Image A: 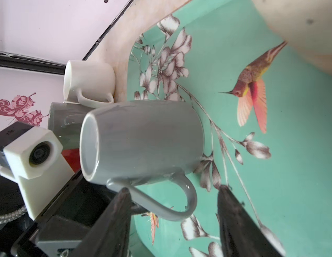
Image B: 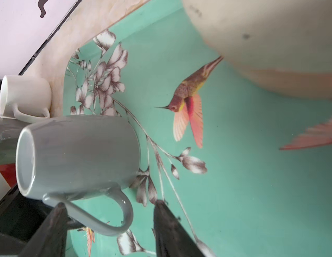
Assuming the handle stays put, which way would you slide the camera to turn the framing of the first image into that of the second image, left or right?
right
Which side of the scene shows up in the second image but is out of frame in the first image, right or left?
right
